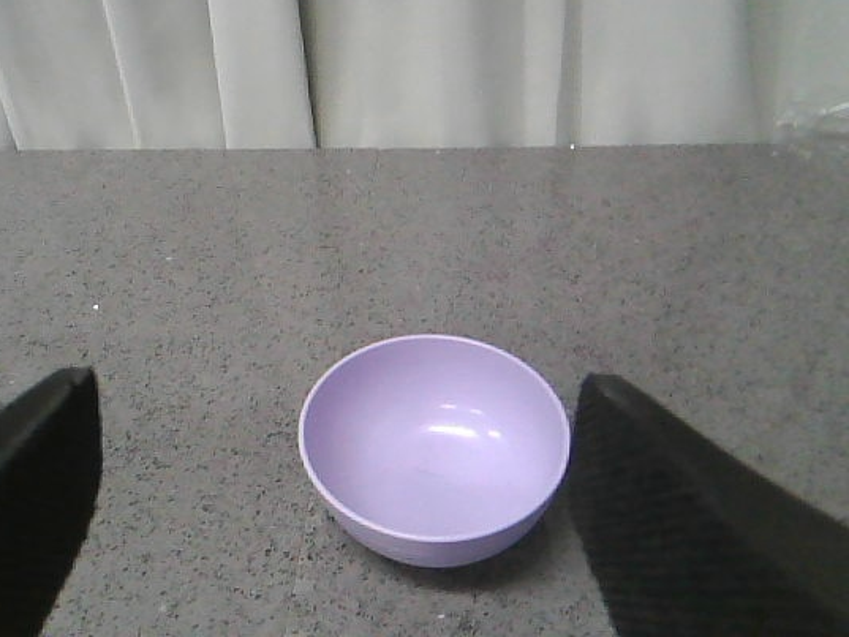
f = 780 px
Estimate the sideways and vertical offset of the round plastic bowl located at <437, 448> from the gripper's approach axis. The gripper should go 0.055 m right and 0.196 m down.
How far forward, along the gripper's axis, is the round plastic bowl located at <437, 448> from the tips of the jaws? The round plastic bowl located at <437, 448>: 0.259 m.
